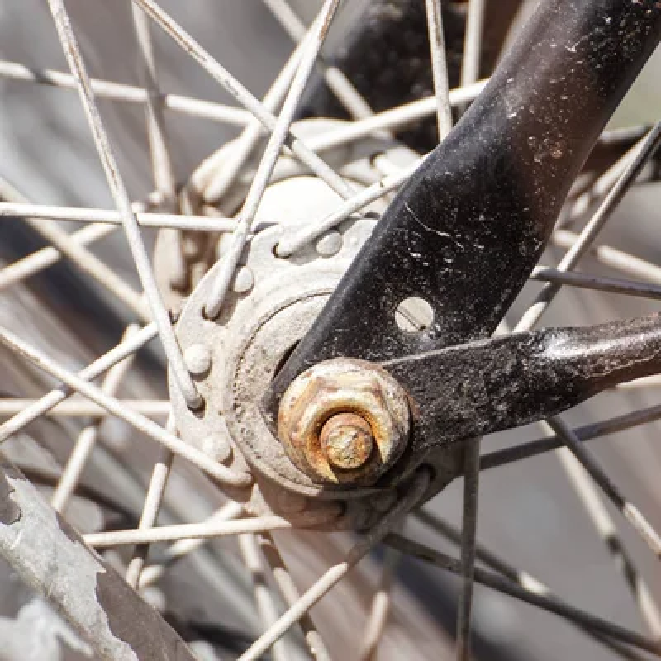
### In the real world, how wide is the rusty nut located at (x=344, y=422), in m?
0.021 m

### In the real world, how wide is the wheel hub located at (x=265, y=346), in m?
0.067 m

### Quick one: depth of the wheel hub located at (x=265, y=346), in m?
0.355 m

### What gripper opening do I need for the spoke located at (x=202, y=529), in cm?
0.2 cm

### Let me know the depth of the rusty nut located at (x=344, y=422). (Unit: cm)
32.5 cm

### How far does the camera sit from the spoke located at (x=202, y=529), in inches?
14.2 in

